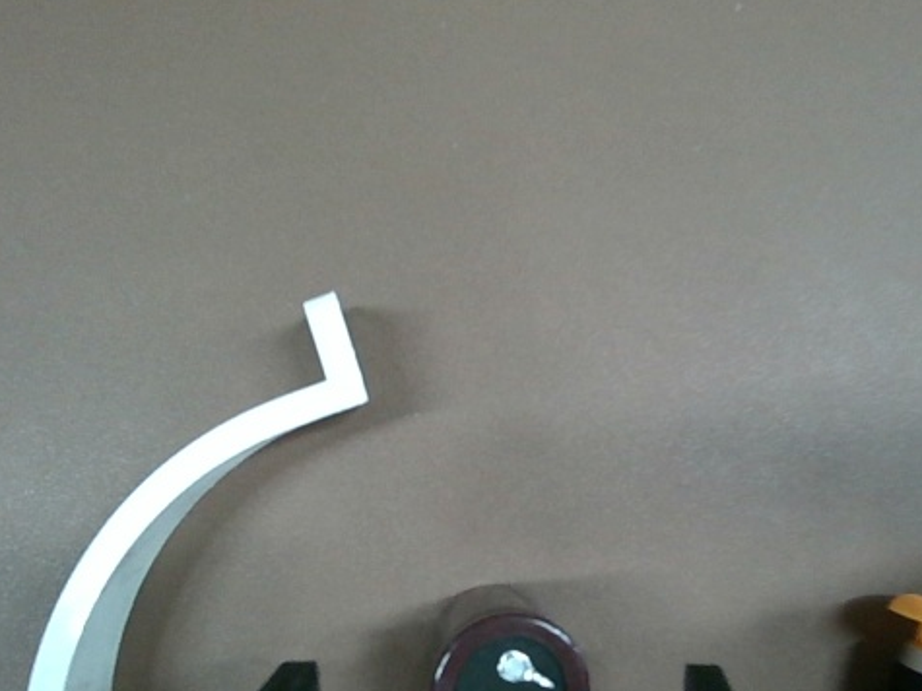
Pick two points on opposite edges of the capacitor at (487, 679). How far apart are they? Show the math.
Actual size ≈ 2.7 cm
Endpoints: (432, 684), (587, 671)
Size in pixels = √((587 - 432)² + (684 - 671)²) = 156 px
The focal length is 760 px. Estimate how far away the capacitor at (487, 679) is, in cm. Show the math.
Depth = focal length · actual size / size in pixels = 760 · 2.7 / 156 = 13.2 cm
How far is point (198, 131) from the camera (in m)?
0.184
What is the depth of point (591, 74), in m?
0.200
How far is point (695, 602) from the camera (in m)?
0.190
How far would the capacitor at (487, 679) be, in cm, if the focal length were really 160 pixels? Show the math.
Depth = focal length · actual size / size in pixels = 160 · 2.7 / 156 = 2.8 cm
